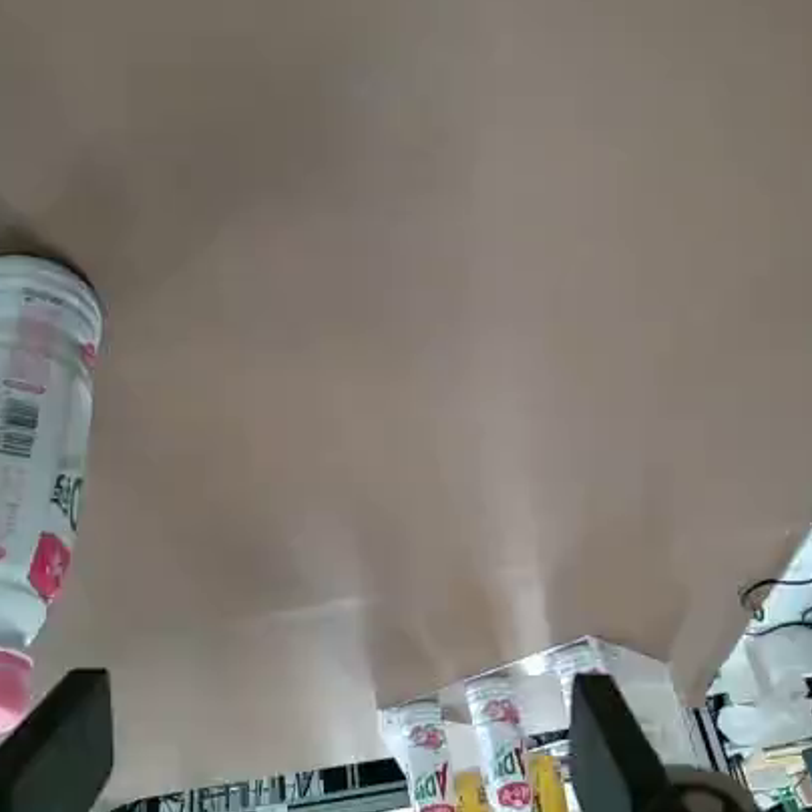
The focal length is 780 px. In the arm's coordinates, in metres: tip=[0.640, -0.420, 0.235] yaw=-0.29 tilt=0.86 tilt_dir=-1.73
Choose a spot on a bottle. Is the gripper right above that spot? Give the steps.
Bottle: pixel (1, 477)
Spot straight below the gripper: (273, 40)
Gap right in the image: about -0.124 m
Gap up in the image: about -0.093 m
Image right, in the arm's axes = (cos(yaw), sin(yaw)) = (cos(-0.29), sin(-0.29)) = (0.958, -0.286)
Image up, in the arm's axes = (-sin(yaw), cos(yaw)) = (0.286, 0.958)
Move = gap right * image right + gap up * image up = -0.124 * (0.958, -0.286) + (-0.093) * (0.286, 0.958) = (-0.145, -0.054) m
Goal = tip + move = (0.640, -0.420) + (-0.145, -0.054) = (0.495, -0.474) m
Length of the move = sqrt((-0.145)^2 + (-0.054)^2) = 0.155 m
Lined up (within 0.02 m)? 0.155 >= 0.02, so no
